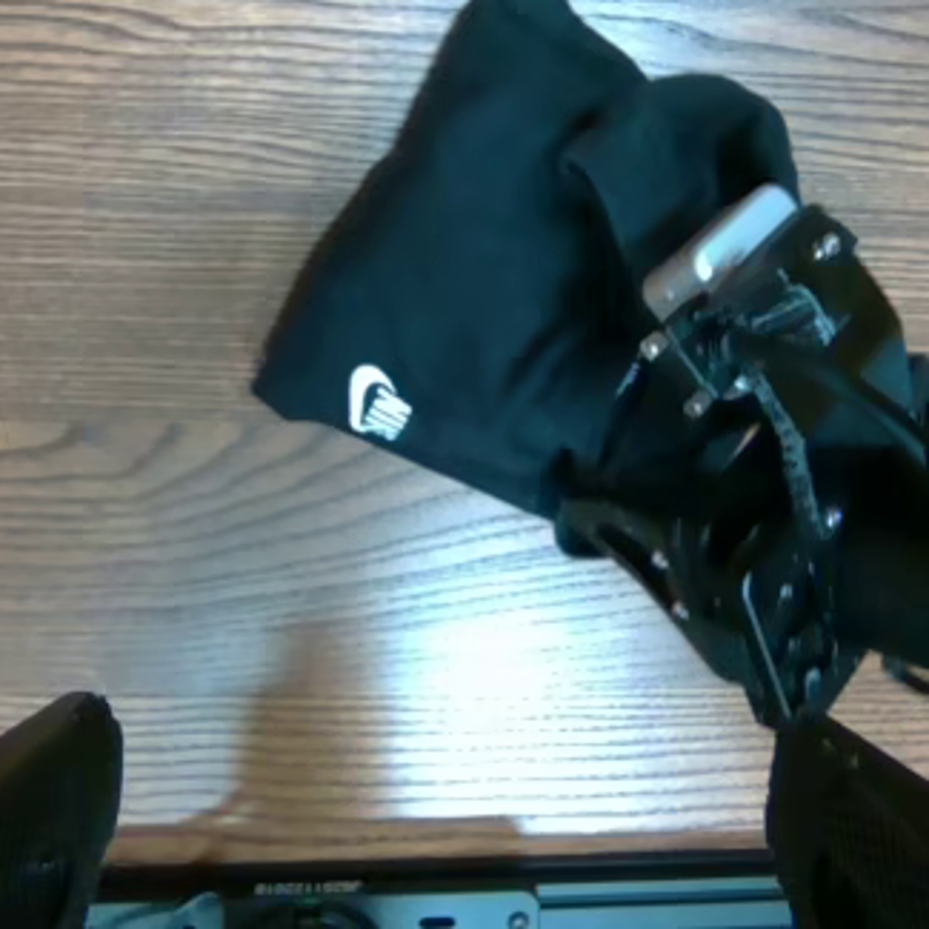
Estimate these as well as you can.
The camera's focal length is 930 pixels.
Left/right offset of the cloth at (464, 324) with respect to the end effector? Right 4 millimetres
Distance from the jaw tips to the cloth at (464, 324) along the approach axis? 239 millimetres
